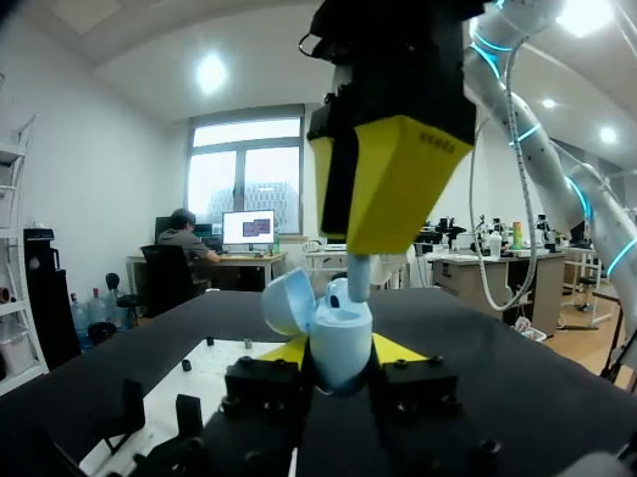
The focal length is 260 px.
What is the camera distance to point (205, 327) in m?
0.41

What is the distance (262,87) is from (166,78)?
1054mm

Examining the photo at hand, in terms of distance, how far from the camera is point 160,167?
263.7cm

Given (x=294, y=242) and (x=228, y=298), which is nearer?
(x=228, y=298)

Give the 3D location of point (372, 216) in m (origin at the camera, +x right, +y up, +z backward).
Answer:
(0.014, 0.006, -0.063)

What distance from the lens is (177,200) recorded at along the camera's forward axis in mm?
2963

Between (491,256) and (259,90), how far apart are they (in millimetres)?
2660

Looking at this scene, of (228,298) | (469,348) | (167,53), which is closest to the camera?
(469,348)

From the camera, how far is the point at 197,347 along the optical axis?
317 mm

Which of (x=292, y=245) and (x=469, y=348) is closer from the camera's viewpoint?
(x=469, y=348)

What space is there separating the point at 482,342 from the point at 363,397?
0.21m

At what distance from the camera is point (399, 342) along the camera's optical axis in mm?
341

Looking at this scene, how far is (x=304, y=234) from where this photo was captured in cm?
281.8

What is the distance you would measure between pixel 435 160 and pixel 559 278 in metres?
2.11

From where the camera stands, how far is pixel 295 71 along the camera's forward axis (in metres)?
2.10

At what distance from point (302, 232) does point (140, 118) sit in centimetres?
237.7

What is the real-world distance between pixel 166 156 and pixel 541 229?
13.021 feet

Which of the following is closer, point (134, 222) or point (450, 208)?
point (134, 222)

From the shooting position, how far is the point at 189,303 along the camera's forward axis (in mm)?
572

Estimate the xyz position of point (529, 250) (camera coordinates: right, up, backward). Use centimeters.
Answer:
(143.9, -8.4, -132.9)

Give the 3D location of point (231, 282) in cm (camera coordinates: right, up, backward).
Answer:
(-76.4, -37.9, -212.9)

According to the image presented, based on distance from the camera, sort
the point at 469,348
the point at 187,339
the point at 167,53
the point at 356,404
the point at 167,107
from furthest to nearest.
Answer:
the point at 167,107
the point at 167,53
the point at 187,339
the point at 469,348
the point at 356,404

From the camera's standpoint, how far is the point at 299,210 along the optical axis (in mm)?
2875
